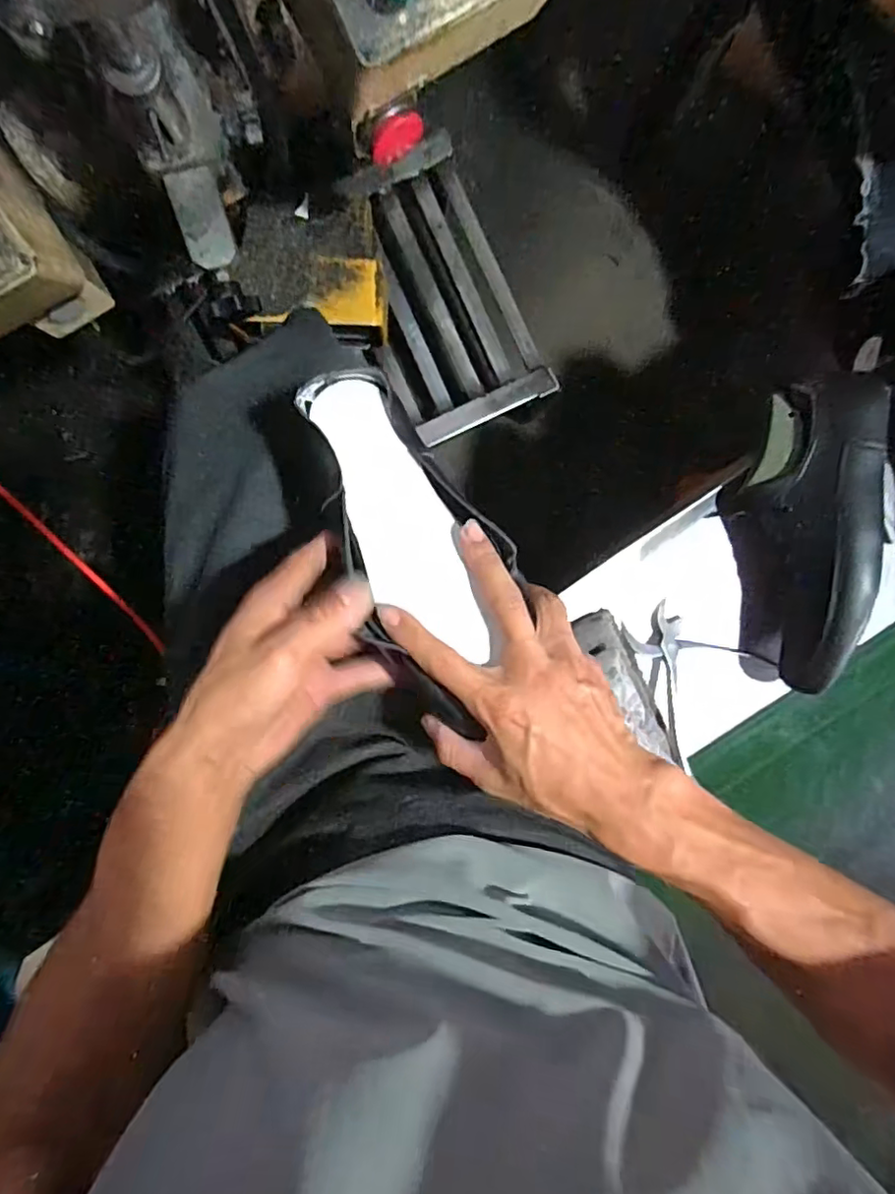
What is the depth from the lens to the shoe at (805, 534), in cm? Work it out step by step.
Edge pixels: (817, 378), (805, 694)
Real span across the line of sight ≈ 30.0 cm
Span in pixels = √((817 − 805)² + (694 − 378)²) = 316 px
Focal length ≈ 590 px
Distance from the camera = focal length × real span ÷ span in pixels = 590 × 30.0 ÷ 316 = 56.0 cm
